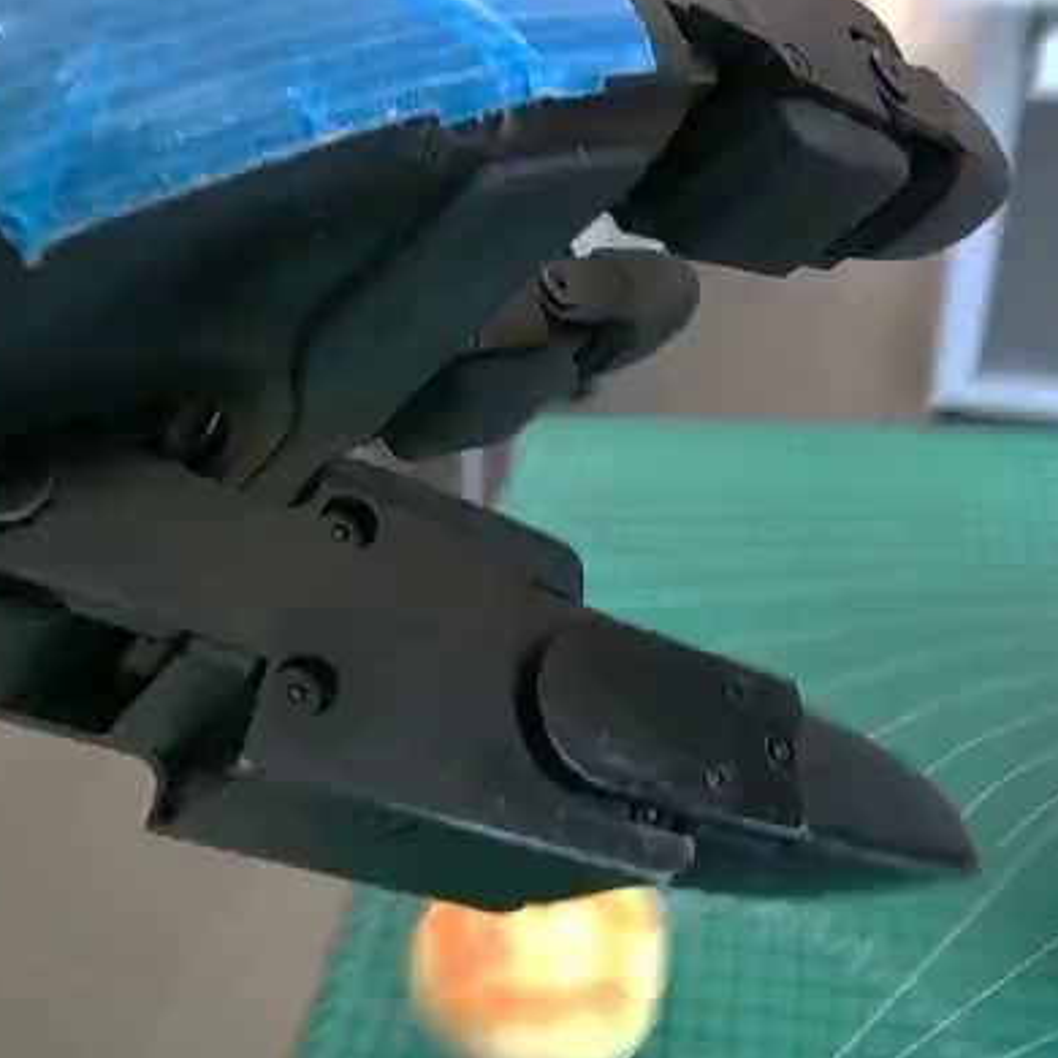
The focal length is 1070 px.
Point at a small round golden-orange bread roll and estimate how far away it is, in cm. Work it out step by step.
Pixel: (538, 996)
Endpoints: (417, 1008), (663, 991)
Size in pixels = sqrt((663 - 417)^2 + (1008 - 991)^2) = 247 px
Real size ≈ 6.9 cm
Depth = focal length * real size / size in pixels = 1070 * 6.9 / 247 = 29.9 cm
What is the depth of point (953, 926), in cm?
33.9
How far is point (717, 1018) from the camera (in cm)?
32.6
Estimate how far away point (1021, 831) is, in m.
0.361
